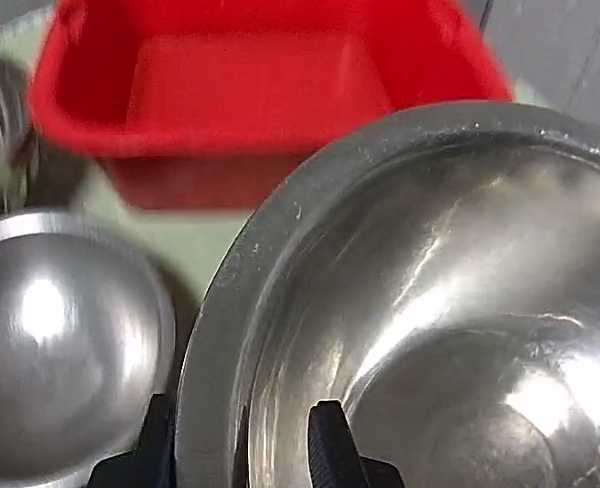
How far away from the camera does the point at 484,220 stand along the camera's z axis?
180mm

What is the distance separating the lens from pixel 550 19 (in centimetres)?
89.5

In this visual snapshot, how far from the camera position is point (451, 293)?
0.609ft

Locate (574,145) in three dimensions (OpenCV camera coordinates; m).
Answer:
(0.093, -0.033, 0.169)

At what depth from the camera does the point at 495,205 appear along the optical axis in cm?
17.9

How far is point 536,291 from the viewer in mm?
190

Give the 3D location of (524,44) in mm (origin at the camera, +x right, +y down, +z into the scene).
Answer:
(443, -388, 967)

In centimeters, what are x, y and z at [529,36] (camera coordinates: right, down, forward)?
(44.8, -39.9, 95.2)

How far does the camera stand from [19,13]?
1.073m

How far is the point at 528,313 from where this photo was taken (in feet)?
0.626

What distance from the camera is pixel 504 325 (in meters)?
0.191

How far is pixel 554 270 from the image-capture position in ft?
0.619
